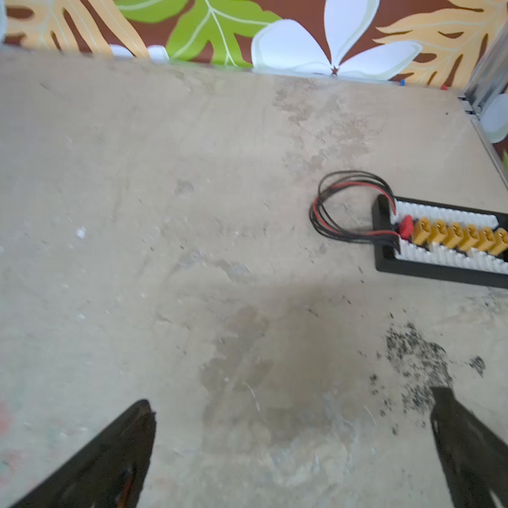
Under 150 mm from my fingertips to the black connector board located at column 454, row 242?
No.

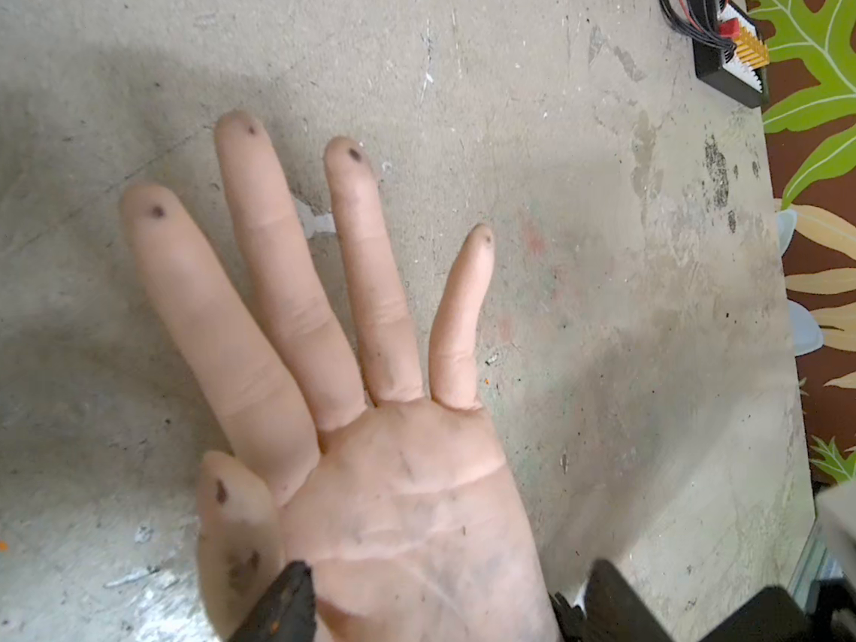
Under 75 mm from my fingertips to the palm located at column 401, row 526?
Yes.

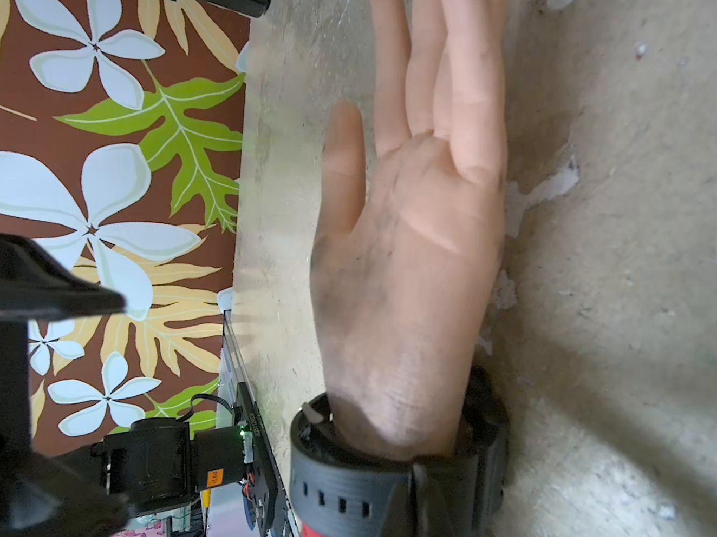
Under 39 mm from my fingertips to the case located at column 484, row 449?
Yes.

